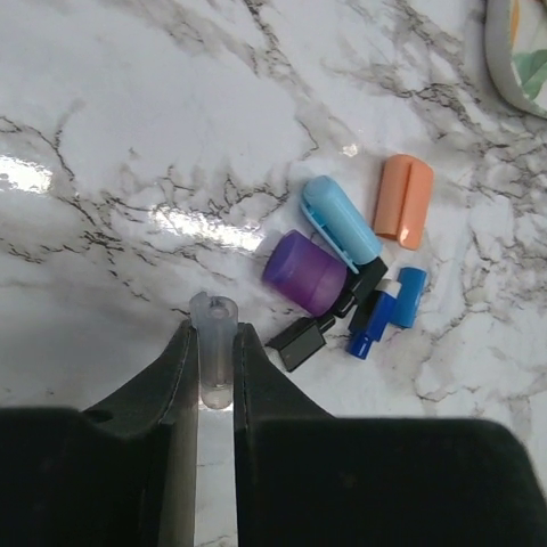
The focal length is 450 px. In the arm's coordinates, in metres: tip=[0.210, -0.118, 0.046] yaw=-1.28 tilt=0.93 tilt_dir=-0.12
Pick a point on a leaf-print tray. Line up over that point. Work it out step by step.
Leaf-print tray: at (539, 73)
Where the gripper would land: (184, 322)
Offset right in the image ≈ 0.223 m
Offset up in the image ≈ 0.136 m
Image right, in the arm's axes = (cos(yaw), sin(yaw)) = (cos(-1.28), sin(-1.28)) = (0.287, -0.958)
Image up, in the arm's axes = (-sin(yaw), cos(yaw)) = (0.958, 0.287)
Move = offset right · image right + offset up · image up = 0.223 · (0.287, -0.958) + 0.136 · (0.958, 0.287) = (0.194, -0.175) m
Goal = tip + move = (0.210, -0.118) + (0.194, -0.175) = (0.404, -0.293) m
Length of the move = √(0.194² + (-0.175)²) = 0.261 m
Lined up before moving (within 0.02 m)? 0.261 ≥ 0.02, so no
